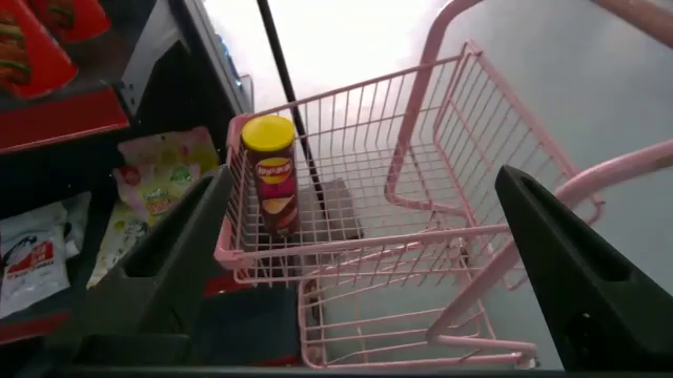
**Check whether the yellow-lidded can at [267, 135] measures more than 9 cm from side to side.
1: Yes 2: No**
2: No

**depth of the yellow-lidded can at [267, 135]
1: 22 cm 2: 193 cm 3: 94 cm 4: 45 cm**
4: 45 cm

